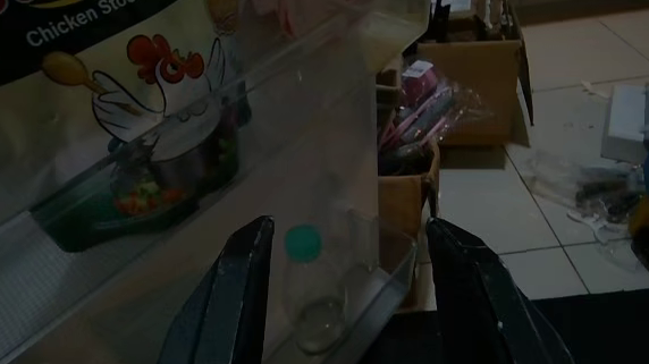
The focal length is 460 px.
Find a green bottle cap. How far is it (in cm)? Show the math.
Position in the image: (302, 239)
Edges: (285, 243), (321, 243)
Size in the image = 321 - 285 = 36 px
Actual size ~ 3.1 cm
Depth = focal length * actual size / size in the image = 460 * 3.1 / 36 = 39.6 cm
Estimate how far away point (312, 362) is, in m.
0.485
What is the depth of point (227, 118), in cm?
23.5
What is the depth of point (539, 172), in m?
1.123
